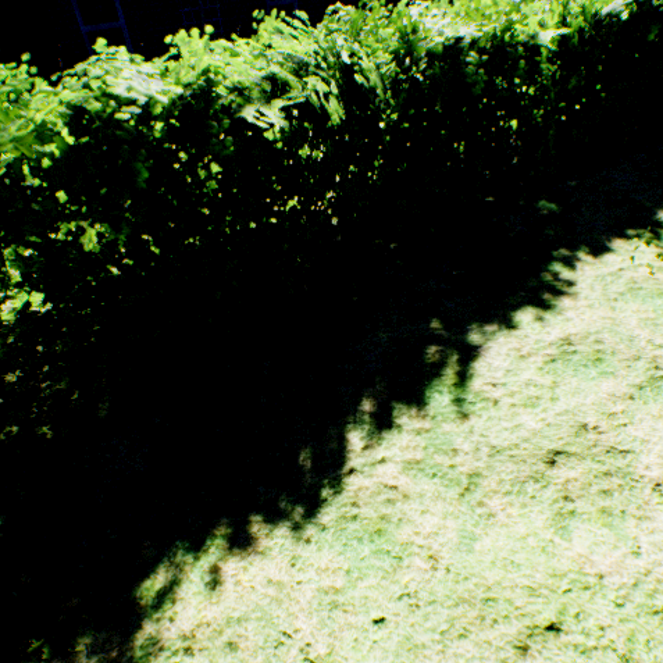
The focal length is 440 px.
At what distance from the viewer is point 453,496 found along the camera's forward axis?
3.39 metres

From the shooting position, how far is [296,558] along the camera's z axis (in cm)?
300

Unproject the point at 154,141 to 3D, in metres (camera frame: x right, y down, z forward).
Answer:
(-1.40, -1.48, 3.58)

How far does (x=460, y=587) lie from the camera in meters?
2.87

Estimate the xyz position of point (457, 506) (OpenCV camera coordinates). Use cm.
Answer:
(96, 134, 333)

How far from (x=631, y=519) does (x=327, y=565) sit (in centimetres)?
218

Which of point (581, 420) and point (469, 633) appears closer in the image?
point (469, 633)

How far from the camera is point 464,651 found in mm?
2593

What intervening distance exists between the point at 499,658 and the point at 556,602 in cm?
53

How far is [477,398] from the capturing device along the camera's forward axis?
3968 mm

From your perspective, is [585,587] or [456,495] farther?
[456,495]

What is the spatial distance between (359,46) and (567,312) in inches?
129

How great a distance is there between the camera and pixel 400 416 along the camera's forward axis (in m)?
3.92

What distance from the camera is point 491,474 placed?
138 inches

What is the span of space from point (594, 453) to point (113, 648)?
370 cm

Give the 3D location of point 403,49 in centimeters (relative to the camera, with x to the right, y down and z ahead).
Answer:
(68, -267, 446)

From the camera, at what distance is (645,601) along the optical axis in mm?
2758

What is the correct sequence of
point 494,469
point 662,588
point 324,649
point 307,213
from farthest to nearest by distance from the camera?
point 307,213
point 494,469
point 662,588
point 324,649

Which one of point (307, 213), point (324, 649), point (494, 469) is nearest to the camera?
point (324, 649)

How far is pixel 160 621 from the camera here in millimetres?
2743

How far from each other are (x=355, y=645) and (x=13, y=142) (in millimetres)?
3774

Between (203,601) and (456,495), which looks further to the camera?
(456,495)

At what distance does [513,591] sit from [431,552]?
56 cm
